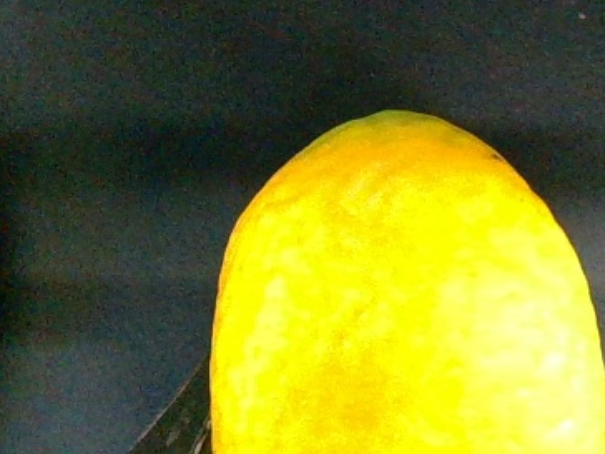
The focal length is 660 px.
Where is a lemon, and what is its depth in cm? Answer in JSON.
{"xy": [409, 381], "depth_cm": 6.5}
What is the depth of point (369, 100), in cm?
12.3
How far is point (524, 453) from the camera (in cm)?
6.5
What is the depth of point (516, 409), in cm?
6.5
